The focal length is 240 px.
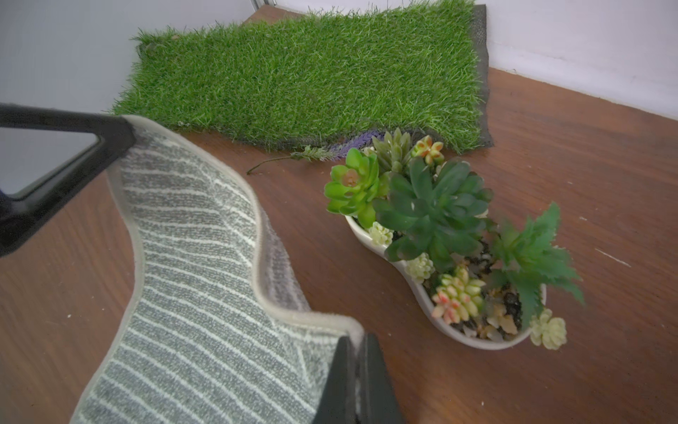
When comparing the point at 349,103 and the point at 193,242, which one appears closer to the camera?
the point at 193,242

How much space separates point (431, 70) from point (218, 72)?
295 millimetres

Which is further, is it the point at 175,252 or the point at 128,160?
the point at 175,252

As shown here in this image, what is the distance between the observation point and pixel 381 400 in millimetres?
62

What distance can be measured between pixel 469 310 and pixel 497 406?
0.313 feet

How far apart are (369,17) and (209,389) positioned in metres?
0.438

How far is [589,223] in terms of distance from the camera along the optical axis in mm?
197

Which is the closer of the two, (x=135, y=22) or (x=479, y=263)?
(x=479, y=263)

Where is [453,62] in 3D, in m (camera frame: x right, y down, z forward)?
(0.123, -0.159, 0.268)

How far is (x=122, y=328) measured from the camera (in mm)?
217

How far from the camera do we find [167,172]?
0.171 metres

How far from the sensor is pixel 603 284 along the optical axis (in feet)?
0.582

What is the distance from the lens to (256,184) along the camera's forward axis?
0.900 feet

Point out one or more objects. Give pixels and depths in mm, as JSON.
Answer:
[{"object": "succulent planter", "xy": [440, 239], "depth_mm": 140}]

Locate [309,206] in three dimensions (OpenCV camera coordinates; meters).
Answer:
(-0.038, -0.007, 0.250)

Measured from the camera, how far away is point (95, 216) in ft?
1.008

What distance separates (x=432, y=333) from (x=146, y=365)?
0.774ft

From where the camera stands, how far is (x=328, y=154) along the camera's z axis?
265 mm
